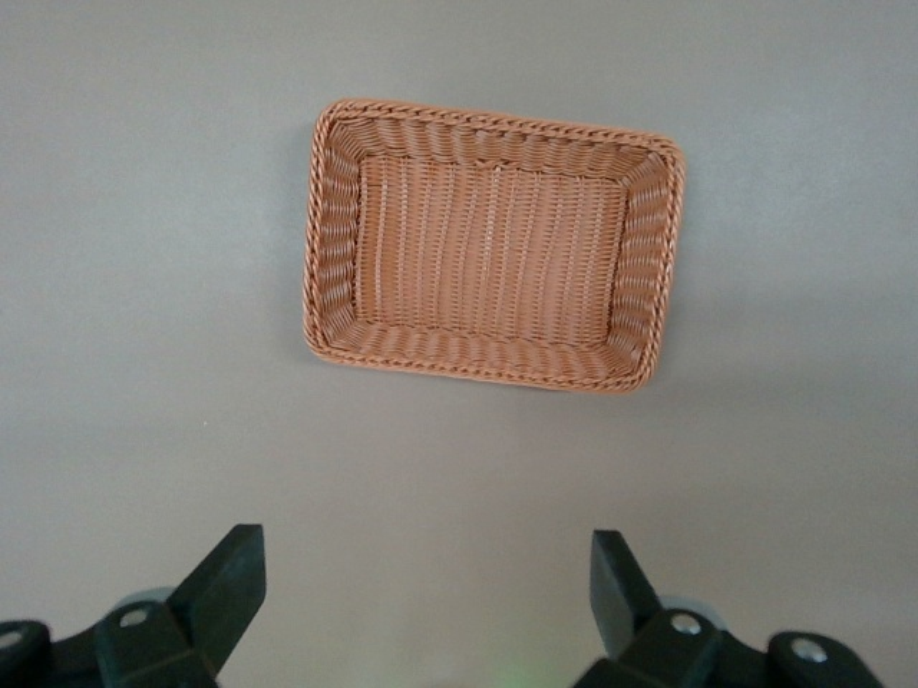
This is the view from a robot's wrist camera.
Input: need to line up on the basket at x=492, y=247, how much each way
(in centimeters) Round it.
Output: Right 4 cm, up 13 cm.
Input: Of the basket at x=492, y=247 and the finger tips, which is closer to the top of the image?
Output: The basket at x=492, y=247.
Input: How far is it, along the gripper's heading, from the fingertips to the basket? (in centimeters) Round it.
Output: Roughly 37 cm.
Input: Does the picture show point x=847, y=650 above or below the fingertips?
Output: Below.
